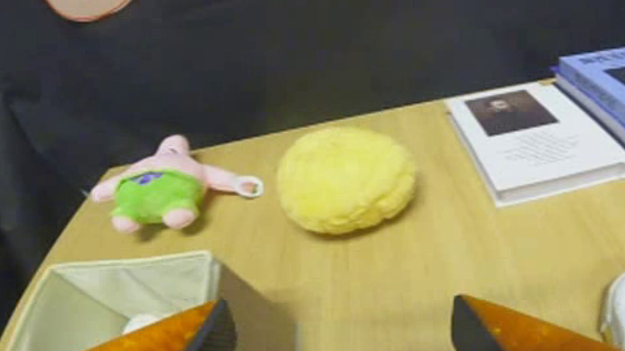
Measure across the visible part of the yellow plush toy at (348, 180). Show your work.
Real size ~ 14.8 cm
Endpoints: (277, 180), (415, 180)
Size in the image = 415 - 277 = 138 px
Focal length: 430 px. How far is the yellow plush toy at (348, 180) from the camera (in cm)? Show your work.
Depth = focal length * real size / size in the image = 430 * 14.8 / 138 = 46.1 cm
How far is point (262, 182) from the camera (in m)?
0.61
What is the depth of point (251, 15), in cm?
74.5
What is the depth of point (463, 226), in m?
0.45
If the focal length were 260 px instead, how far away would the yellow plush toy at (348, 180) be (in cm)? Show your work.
Depth = focal length * real size / size in the image = 260 * 14.8 / 138 = 27.9 cm
